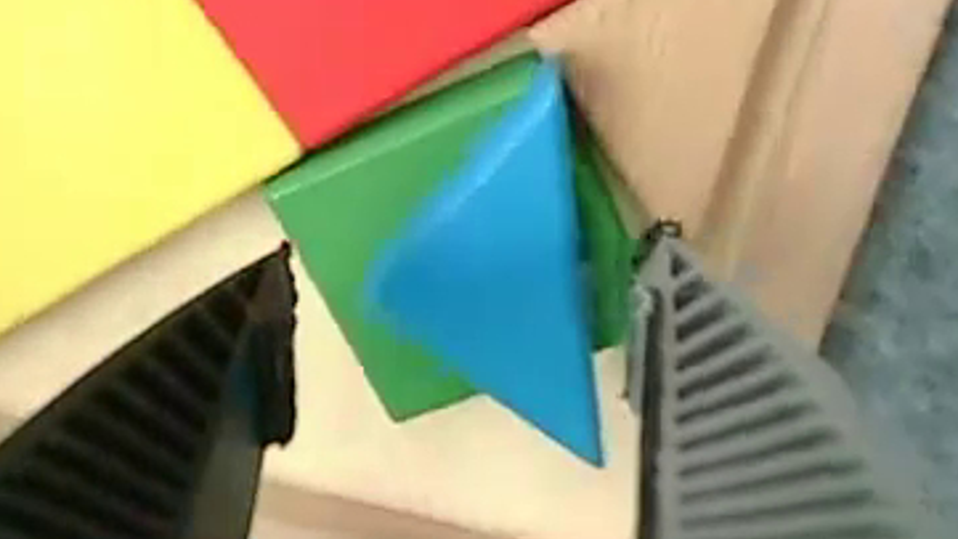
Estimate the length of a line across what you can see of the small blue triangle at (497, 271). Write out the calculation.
True span ≈ 2.4 cm
Edges: (369, 288), (580, 261)
Span in pixels = √((580 − 369)² + (288 − 261)²) = 213 px
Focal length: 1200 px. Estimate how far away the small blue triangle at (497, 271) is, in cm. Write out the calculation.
Distance = focal length × true span ÷ span in pixels = 1200 × 2.4 ÷ 213 = 13.5 cm
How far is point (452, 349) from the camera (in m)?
0.134
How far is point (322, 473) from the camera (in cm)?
16.1
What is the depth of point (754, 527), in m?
0.085
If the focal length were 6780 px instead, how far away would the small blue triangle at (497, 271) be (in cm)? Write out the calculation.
Distance = focal length × true span ÷ span in pixels = 6780 × 2.4 ÷ 213 = 76.4 cm
